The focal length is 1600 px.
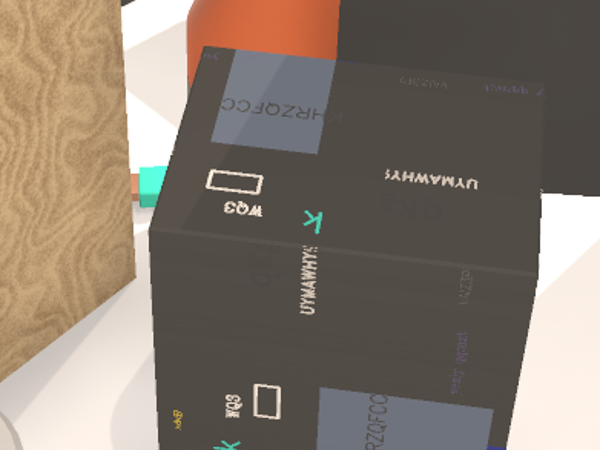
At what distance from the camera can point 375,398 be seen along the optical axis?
1.361ft

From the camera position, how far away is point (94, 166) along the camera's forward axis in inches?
22.27

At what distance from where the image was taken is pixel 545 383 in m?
0.592

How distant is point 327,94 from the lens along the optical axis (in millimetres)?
421

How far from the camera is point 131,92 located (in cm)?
70.5

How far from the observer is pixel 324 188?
0.395 meters

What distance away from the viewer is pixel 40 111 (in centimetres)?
52.6

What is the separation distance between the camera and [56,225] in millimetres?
564

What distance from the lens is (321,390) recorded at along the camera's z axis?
41.6cm
